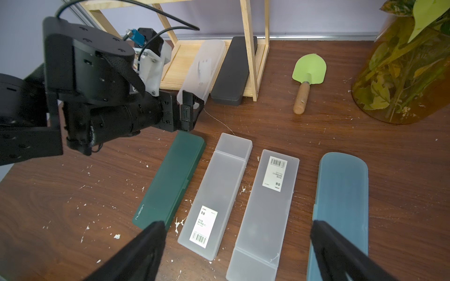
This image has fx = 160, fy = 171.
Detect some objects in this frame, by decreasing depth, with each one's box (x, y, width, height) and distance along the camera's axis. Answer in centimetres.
wooden rack: [80, 0, 190, 101], 49.4 cm
green trowel: [292, 54, 34, 60], 39.5 cm
blue pencil case: [307, 152, 61, 129], 26.1 cm

